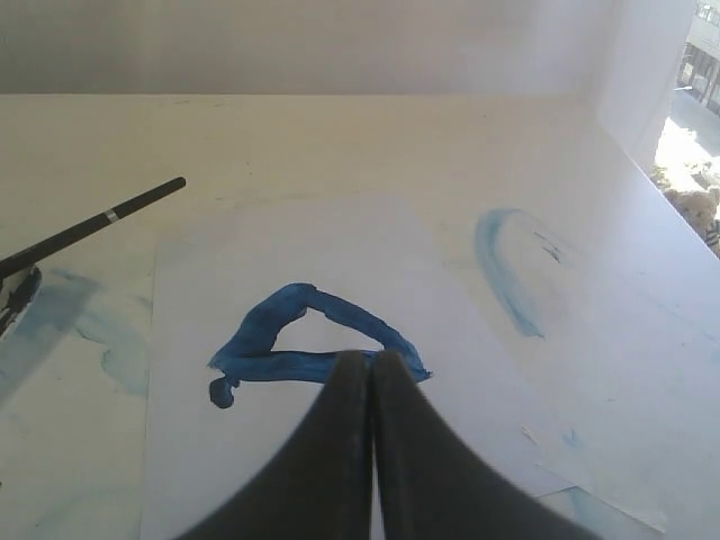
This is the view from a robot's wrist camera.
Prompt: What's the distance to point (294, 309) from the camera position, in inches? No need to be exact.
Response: about 15 inches

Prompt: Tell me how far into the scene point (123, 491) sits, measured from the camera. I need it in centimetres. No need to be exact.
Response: about 27 centimetres

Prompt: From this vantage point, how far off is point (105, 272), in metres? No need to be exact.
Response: about 0.41 metres

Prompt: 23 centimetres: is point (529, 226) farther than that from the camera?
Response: yes

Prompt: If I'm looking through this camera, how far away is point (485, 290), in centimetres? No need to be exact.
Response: about 39 centimetres

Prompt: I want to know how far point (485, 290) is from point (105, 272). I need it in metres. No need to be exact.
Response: about 0.28 metres

